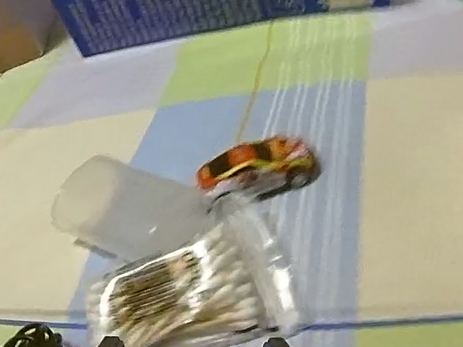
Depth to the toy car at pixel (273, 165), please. Close to 26.5 centimetres.
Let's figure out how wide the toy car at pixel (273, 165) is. 2.9 centimetres wide.
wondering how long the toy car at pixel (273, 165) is Roughly 6.3 centimetres at its longest.
